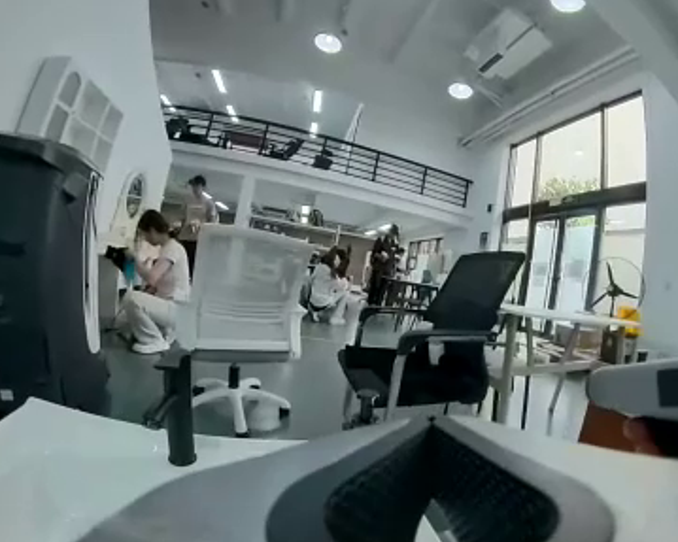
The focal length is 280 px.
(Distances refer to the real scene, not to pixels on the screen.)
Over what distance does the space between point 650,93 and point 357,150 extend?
5172mm

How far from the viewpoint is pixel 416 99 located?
5.397 metres

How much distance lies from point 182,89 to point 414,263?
6725 millimetres

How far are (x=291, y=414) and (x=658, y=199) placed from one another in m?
4.267

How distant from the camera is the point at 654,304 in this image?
6.383ft

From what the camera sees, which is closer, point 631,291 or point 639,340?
point 639,340

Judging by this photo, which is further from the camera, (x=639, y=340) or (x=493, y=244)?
(x=493, y=244)

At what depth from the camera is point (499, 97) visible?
4493mm

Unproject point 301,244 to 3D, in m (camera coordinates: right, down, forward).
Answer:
(-0.149, -0.103, 1.143)

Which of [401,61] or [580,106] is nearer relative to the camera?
[580,106]

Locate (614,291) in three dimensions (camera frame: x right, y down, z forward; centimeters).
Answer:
(284.5, 23.2, 209.8)

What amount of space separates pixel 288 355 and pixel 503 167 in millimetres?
5504

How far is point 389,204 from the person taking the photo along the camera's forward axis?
18.472ft

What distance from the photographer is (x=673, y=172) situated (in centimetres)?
175.2

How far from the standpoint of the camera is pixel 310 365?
2146 millimetres

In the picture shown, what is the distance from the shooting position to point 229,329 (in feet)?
3.767

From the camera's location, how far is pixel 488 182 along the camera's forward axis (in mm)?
5177

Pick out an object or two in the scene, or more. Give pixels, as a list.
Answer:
- white counter (17,491)
